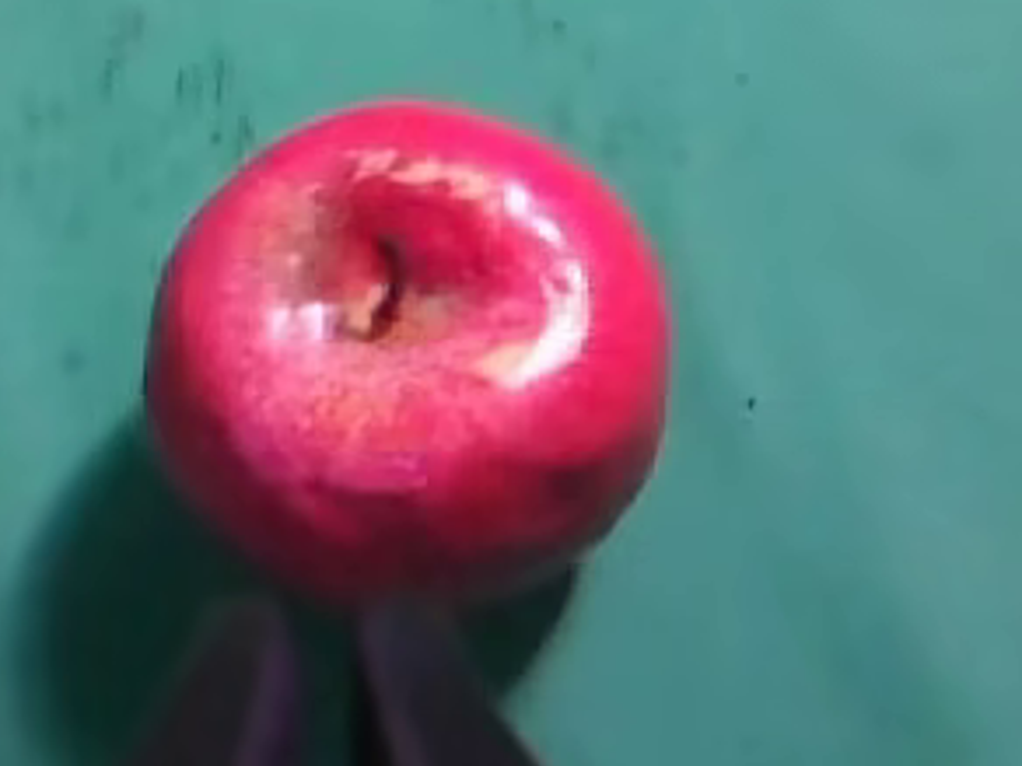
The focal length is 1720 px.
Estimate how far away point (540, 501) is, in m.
0.231
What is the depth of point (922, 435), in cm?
28.6
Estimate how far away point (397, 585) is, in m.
0.234
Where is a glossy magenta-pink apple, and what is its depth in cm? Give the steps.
Position in the image: (411, 351)
Edges: (152, 351), (670, 351)
Span in the image = 670 − 152 = 518 px
Actual span ≈ 7.2 cm
Distance from the camera = focal length × actual span ÷ span in the image = 1720 × 7.2 ÷ 518 = 23.9 cm
